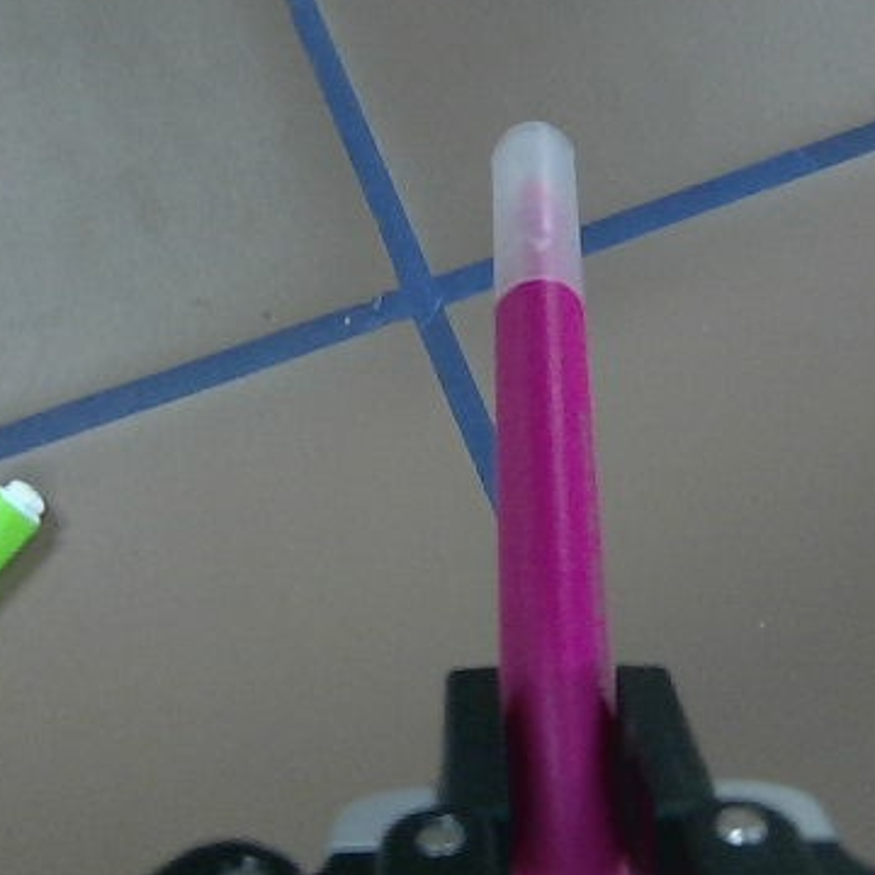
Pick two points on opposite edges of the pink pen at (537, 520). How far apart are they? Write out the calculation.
Real span ≈ 1.4 cm
Edge pixels: (499, 523), (596, 517)
Span in the image = sqrt((596 - 499)^2 + (523 - 517)^2) = 97 px
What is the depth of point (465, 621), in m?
0.311
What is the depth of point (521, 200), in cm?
20.1
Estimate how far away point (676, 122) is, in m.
0.373
